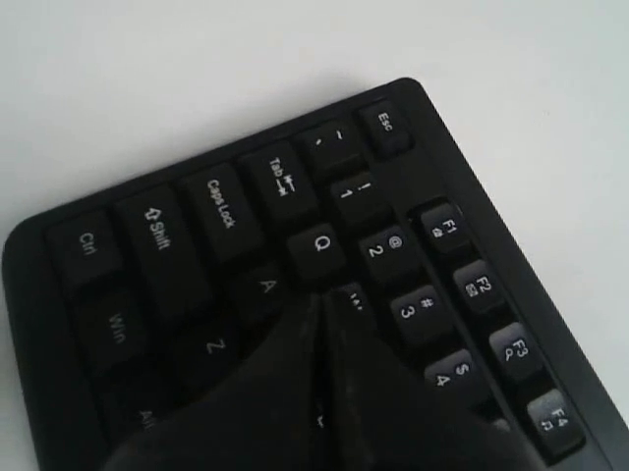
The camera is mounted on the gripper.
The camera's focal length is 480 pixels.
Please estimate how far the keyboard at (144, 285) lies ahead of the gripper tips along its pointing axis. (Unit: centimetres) 1.6
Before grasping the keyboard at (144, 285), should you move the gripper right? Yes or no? no
